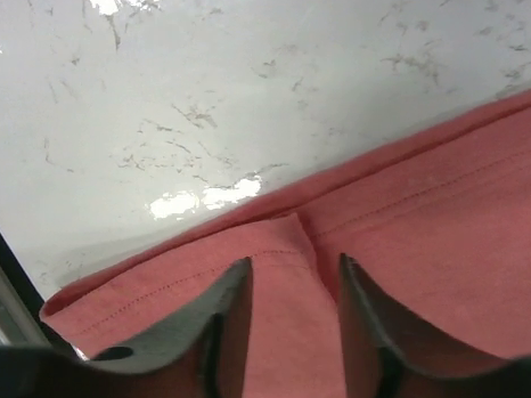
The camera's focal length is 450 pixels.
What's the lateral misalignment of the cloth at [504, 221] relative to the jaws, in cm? 7.9cm to the right
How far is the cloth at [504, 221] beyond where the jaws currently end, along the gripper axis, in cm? ~2.2cm
